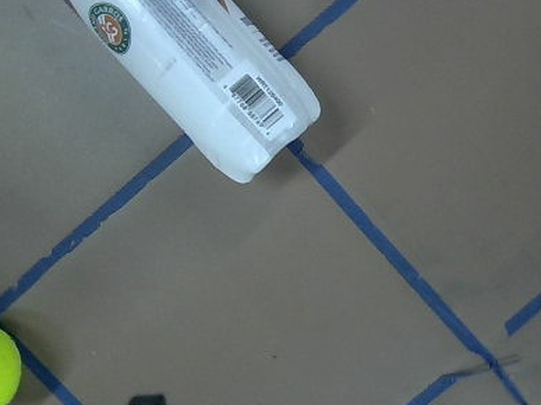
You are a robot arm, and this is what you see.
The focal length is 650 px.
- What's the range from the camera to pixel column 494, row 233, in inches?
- 17.0 in.
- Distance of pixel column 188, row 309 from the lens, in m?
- 0.453 m.
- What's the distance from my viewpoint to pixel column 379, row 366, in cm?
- 45.2 cm.
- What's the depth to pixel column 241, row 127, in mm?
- 359 mm.
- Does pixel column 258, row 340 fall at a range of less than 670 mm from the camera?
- Yes.
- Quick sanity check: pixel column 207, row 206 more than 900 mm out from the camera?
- No.
